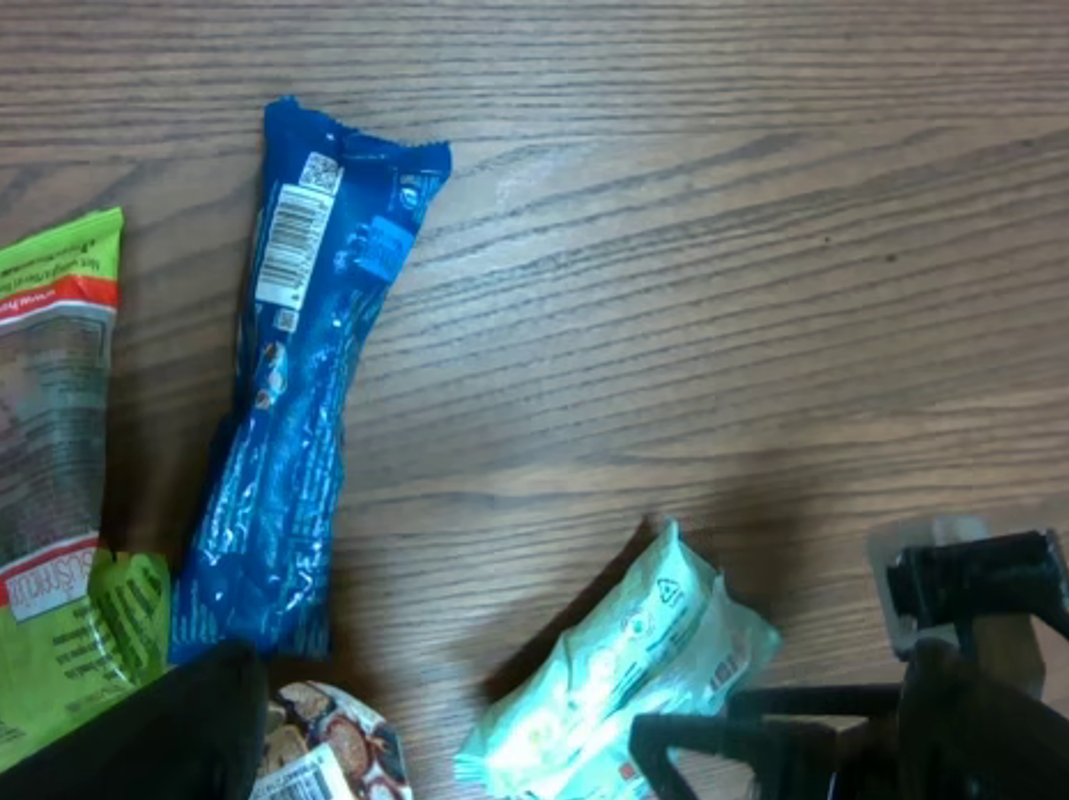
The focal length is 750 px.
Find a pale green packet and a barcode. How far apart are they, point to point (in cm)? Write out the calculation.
Pale green packet: pixel (667, 644), depth ≈ 28.1 cm
Barcode: pixel (300, 217), depth ≈ 22.6 cm
Difference in the image plane ≈ 18.9 cm
Depth difference = 28.1 - 22.6 = 5.5 cm
Straight-line distance = √(difference in the image plane² + depth difference²) = √(18.9² + 5.5²) = 19.7 cm
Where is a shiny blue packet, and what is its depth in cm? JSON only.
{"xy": [350, 185], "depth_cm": 23.1}
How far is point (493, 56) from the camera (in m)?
0.267
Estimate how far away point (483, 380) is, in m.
0.283
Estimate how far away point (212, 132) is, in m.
0.248
